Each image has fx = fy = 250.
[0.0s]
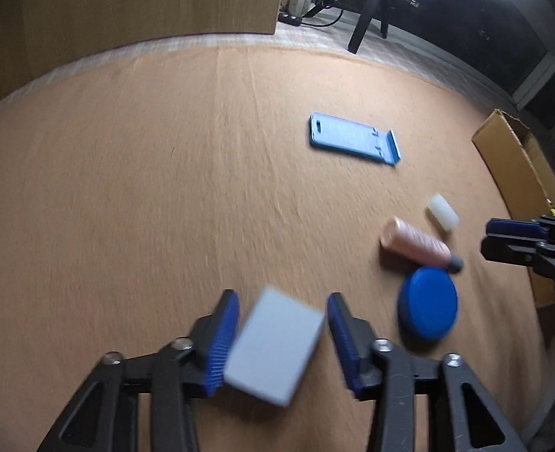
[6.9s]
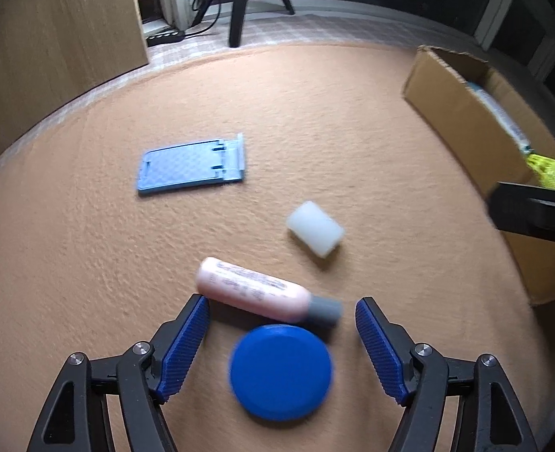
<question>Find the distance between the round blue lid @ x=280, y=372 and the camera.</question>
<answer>101 mm</answer>
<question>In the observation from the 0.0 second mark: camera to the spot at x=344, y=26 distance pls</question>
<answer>347 mm</answer>
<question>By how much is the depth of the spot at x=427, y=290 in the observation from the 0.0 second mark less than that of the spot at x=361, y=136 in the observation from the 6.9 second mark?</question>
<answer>52 mm</answer>
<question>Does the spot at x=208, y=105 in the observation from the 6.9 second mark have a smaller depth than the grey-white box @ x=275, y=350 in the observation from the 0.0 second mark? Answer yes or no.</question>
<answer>no</answer>
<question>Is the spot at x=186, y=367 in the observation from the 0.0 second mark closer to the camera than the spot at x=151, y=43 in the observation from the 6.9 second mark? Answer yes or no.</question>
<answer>yes</answer>
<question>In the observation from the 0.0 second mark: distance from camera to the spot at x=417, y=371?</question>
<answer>64 mm</answer>
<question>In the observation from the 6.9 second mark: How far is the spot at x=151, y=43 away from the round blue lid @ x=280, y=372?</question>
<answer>440 mm</answer>
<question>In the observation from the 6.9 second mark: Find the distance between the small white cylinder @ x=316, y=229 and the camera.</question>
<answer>135 mm</answer>
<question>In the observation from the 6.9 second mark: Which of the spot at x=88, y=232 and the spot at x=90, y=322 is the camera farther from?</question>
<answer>the spot at x=88, y=232</answer>
